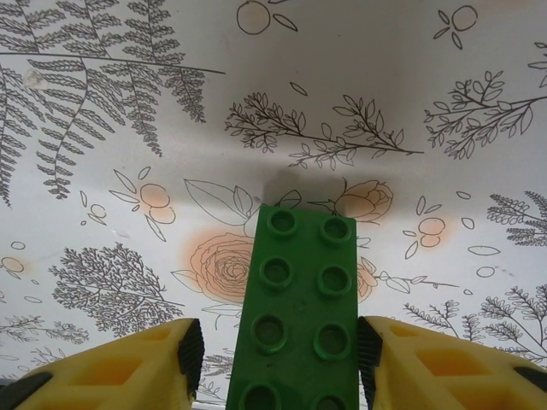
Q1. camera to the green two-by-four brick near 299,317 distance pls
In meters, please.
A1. I'd say 0.090 m.

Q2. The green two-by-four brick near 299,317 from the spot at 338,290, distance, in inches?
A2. Estimated: 0.5 in.

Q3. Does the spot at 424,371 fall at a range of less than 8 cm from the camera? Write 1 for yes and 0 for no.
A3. 1

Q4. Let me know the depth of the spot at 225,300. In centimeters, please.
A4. Around 14.5 cm.

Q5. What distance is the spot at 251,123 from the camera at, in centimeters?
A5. Roughly 10.0 cm.

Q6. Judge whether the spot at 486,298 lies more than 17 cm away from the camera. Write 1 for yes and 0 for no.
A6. 0

